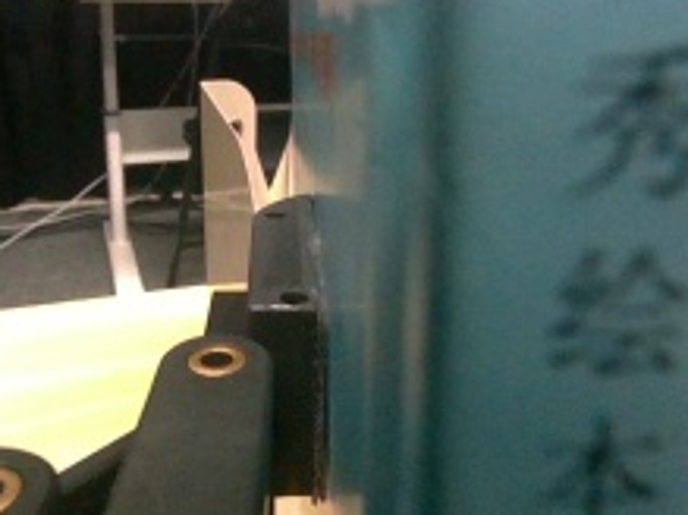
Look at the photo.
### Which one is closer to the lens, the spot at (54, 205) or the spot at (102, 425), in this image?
spot at (102, 425)

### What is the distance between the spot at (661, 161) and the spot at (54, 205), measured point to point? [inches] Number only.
82.8

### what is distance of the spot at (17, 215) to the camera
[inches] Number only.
75.9

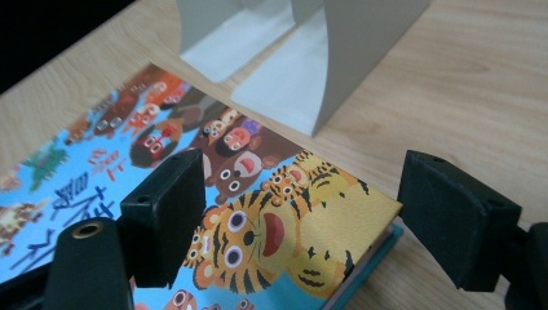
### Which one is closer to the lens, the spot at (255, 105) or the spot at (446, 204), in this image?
spot at (446, 204)

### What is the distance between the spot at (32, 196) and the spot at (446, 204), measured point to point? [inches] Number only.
10.0

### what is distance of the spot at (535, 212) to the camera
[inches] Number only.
4.0

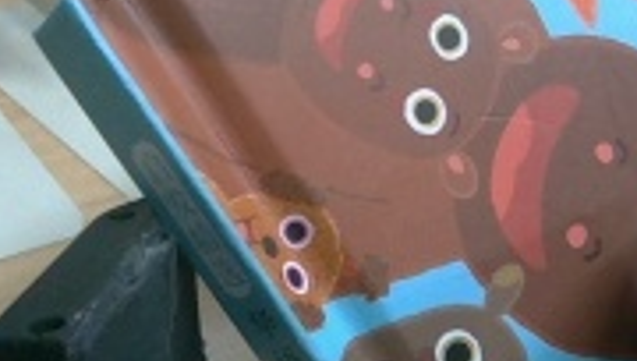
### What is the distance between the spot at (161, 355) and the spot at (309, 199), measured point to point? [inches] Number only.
1.0

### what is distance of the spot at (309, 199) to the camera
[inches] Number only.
3.8

